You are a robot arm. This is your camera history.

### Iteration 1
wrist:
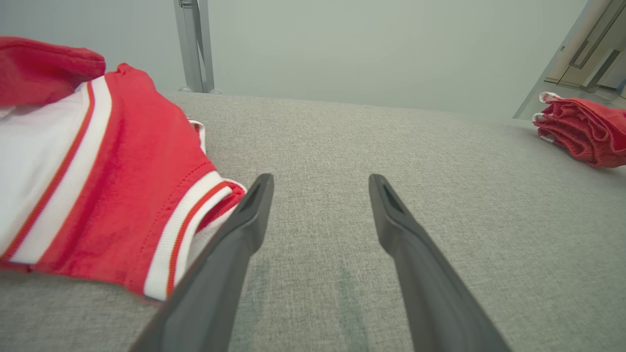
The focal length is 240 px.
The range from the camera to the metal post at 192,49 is 51.7 centimetres.
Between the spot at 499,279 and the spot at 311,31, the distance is 55.1 centimetres.
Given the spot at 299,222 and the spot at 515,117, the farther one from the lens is the spot at 515,117.

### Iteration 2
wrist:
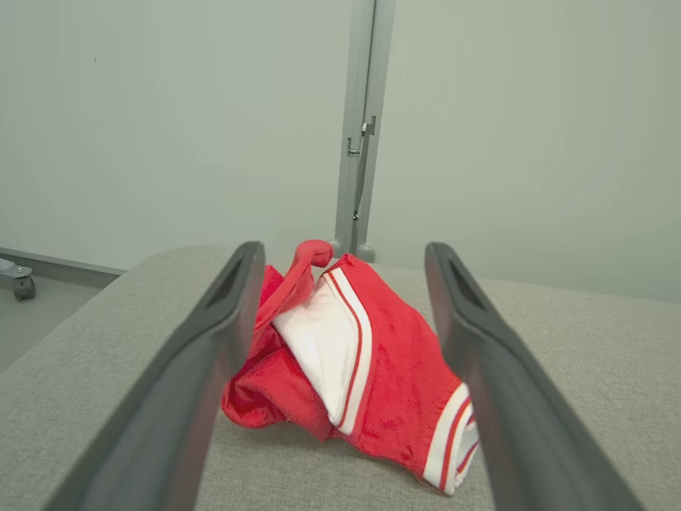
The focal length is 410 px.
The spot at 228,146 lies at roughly 71.7 centimetres from the camera.
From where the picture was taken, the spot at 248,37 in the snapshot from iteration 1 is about 52.4 centimetres away.

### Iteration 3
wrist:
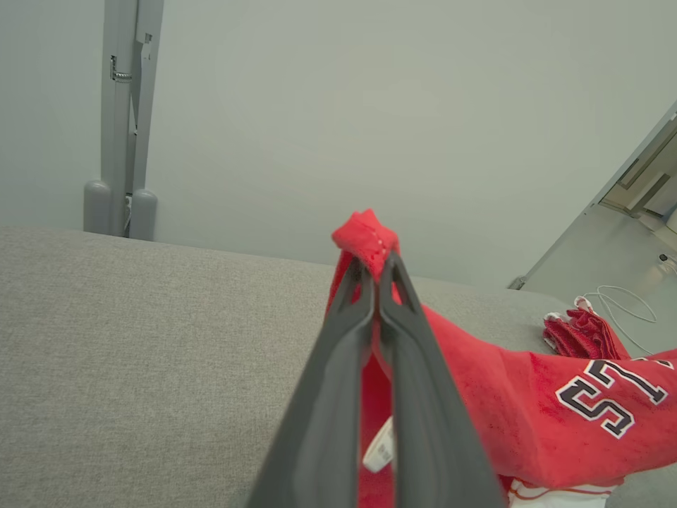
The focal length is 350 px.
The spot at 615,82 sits 57.6 centimetres from the camera.
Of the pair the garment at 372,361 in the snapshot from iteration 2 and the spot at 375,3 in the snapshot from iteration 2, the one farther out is the spot at 375,3 in the snapshot from iteration 2.
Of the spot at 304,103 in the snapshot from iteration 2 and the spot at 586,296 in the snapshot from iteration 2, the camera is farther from the spot at 304,103 in the snapshot from iteration 2.
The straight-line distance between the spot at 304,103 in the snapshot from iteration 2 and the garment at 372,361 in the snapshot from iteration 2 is 51.9 centimetres.
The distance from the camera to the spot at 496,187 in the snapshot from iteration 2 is 69.1 centimetres.
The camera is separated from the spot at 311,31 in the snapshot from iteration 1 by 53.0 centimetres.
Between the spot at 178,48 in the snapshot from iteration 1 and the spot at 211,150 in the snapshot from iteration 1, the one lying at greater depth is the spot at 178,48 in the snapshot from iteration 1.
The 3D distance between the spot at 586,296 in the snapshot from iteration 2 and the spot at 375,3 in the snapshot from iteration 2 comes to 50.2 centimetres.
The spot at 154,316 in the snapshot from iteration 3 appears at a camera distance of 28.9 centimetres.
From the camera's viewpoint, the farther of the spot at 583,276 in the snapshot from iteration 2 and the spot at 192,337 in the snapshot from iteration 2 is the spot at 583,276 in the snapshot from iteration 2.
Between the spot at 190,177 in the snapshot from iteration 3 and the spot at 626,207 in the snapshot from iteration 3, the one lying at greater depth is the spot at 626,207 in the snapshot from iteration 3.
